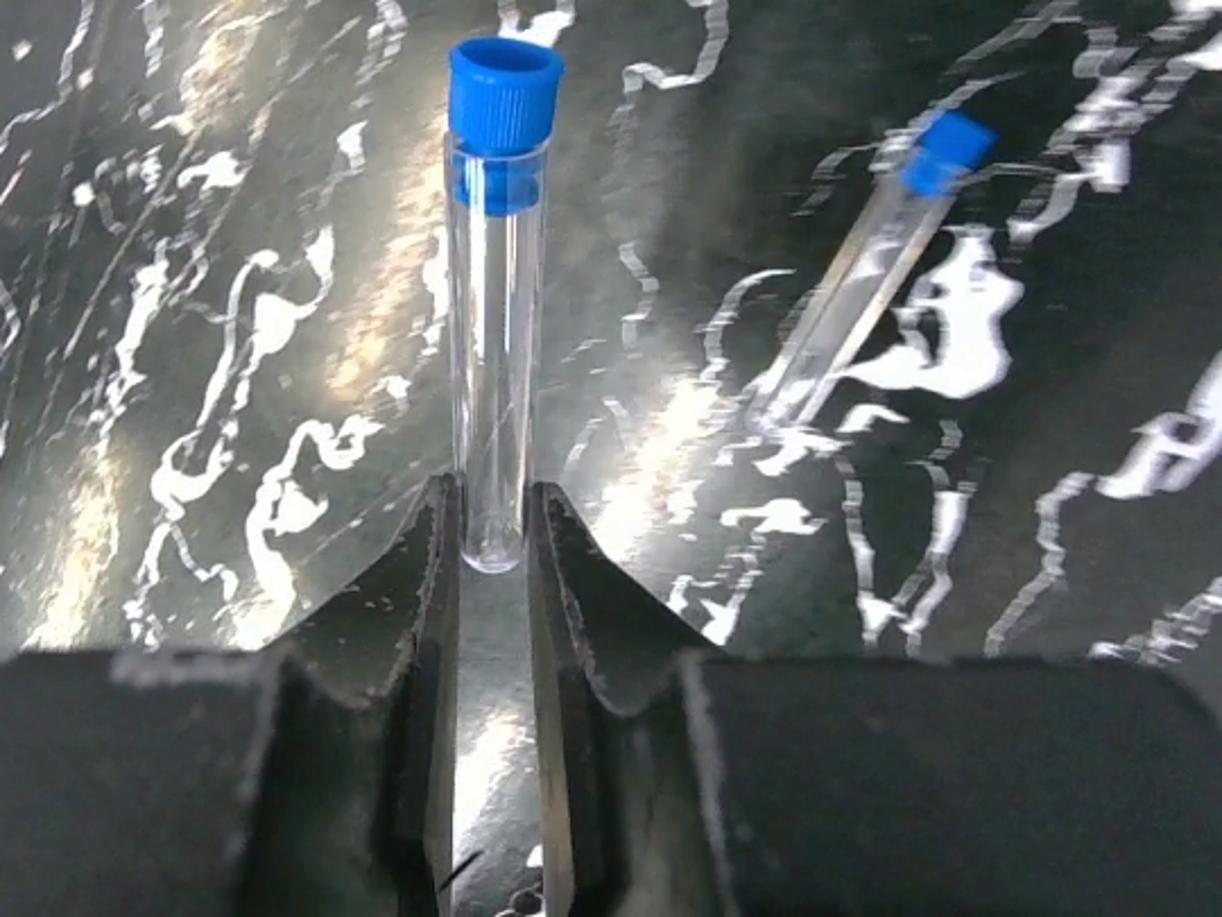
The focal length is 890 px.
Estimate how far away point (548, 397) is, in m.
0.246
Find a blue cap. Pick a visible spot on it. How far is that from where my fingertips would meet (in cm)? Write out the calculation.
Where the fingertips would meet: pixel (496, 499), depth ≈ 14.9 cm
Blue cap: pixel (505, 78), depth ≈ 9.6 cm
Forward = object depth − fingertip depth = 9.6 − 14.9 = -5.3 cm
Right of the fingertips ≈ 0.2 cm
Down from the fingertips ≈ -5.2 cm
Distance = √(forward² + right² + down²) = √((-5.3)² + 0.2² + (-5.2)²) = 7.4 cm
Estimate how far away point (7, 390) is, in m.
0.323
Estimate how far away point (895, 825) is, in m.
0.030
